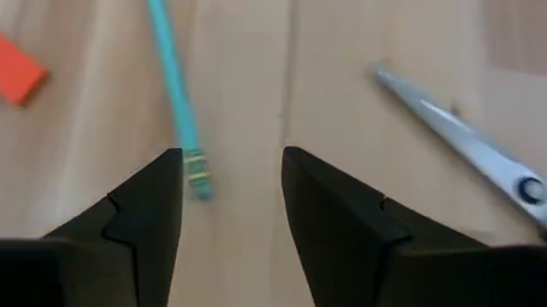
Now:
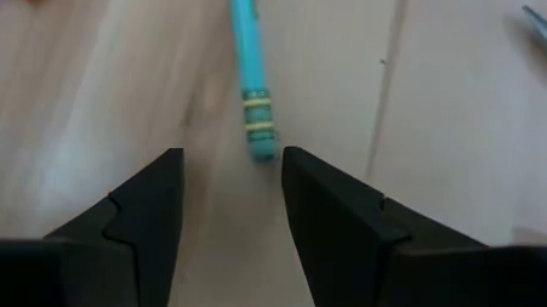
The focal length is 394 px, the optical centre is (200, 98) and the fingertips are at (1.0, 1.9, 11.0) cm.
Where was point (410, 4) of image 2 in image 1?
[295, 69]
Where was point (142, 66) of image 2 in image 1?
[109, 143]
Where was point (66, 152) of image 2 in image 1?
[62, 208]
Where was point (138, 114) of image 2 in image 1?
[111, 178]
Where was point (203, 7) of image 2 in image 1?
[147, 95]
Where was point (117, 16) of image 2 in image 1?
[85, 109]
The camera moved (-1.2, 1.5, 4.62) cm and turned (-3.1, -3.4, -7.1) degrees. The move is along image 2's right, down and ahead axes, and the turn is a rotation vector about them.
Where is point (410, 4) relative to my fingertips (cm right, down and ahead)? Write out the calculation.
Match in image 1: (295, 69)
Lens distortion: small
With the camera's turn undone = (295, 69) rotated by (3.1, 3.4, 7.1) degrees = (325, 61)
Parallax in x = 325 - 410 = -85 px
Pixels from centre = 325 - 200 = 125 px
Depth = (focal length × move right - pixels from centre × move ahead) / parallax = (394 × (-1.2) - 125 × 4.62) / (-85) = (-472.8 - 577.5) / (-85) = -1050.3 / (-85) = 12.4 cm
Right of the camera = (x - centre x) × depth / focal length = (410 - 200) × 12.4 / 394 = 6.6 cm
Down from the camera = (y - centre y) × depth / focal length = (4 - 98) × 12.4 / 394 = -3.0 cm
From the fingertips = (right, down, depth) - fingertips = (6.6, -3.0, 12.4) - (1.0, 1.9, 11.0) = (5.6, -4.9, 1.4) cm
Between the fingers? no
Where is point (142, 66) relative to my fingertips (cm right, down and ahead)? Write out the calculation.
Match in image 1: (109, 143)
Lens distortion: small
With the camera's turn undone = (109, 143) rotated by (3.1, 3.4, 7.1) degrees = (130, 111)
Parallax in y = 111 - 66 = 45 px
Pixels from centre = 111 - 98 = 13 px
Depth = (focal length × move down - pixels from centre × move ahead) / parallax = (394 × 1.5 - 13 × 4.62) / 45 = (591 - 60.06) / 45 = 530.94 / 45 = 11.8 cm
Right of the camera = (x - centre x) × depth / focal length = (142 - 200) × 11.8 / 394 = -1.7 cm
Down from the camera = (y - centre y) × depth / focal length = (66 - 98) × 11.8 / 394 = -1.0 cm
From the fingertips = (right, down, depth) - fingertips = (-1.7, -1.0, 11.8) - (1.0, 1.9, 11.0) = (-2.7, -2.9, 0.8) cm
Between the fingers? no
